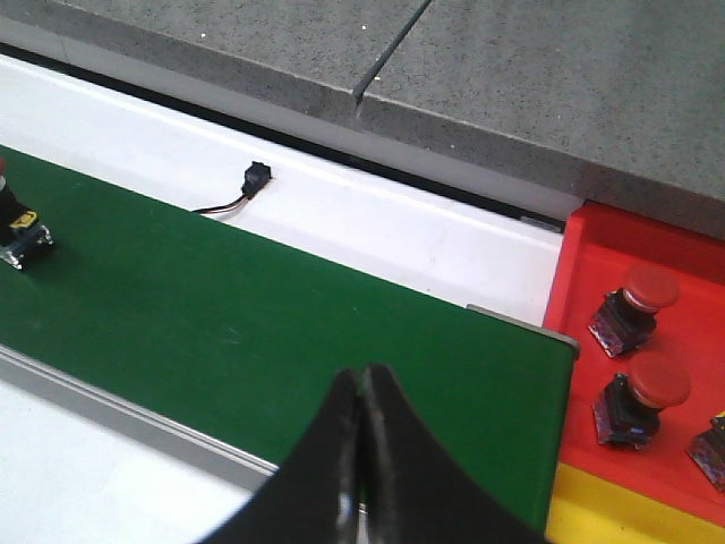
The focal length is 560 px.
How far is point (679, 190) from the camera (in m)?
0.441
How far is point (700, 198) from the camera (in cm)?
43.9
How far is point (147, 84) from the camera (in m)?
0.620
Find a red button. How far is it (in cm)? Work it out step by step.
Position in the image: (658, 379)
Edge pixels: (629, 379), (689, 379)
Apparent size = 689 - 629 = 60 px
Actual size ≈ 3.6 cm
Depth = focal length × actual size / apparent size = 560 × 3.6 / 60 = 33.6 cm
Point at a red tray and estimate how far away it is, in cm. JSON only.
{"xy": [605, 238], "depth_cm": 50.8}
